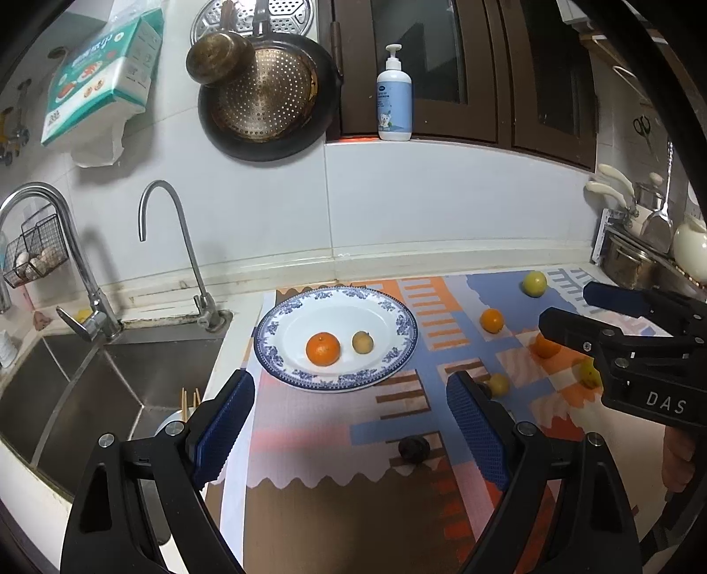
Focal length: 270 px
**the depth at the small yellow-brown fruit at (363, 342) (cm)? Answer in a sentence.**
The small yellow-brown fruit at (363, 342) is at a depth of 32.2 centimetres.

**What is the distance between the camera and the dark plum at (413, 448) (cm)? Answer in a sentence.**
The dark plum at (413, 448) appears at a camera distance of 20.0 centimetres.

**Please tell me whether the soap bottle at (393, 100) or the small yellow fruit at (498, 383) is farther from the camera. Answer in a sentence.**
Between the small yellow fruit at (498, 383) and the soap bottle at (393, 100), the one that lies farther from the camera is the soap bottle.

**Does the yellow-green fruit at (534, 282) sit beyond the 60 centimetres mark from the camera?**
no

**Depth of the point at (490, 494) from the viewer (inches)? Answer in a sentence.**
From where the picture was taken, the point at (490, 494) is about 6.5 inches away.

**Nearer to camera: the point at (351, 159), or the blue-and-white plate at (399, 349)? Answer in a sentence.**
Of the point at (351, 159) and the blue-and-white plate at (399, 349), the camera is closer to the blue-and-white plate at (399, 349).

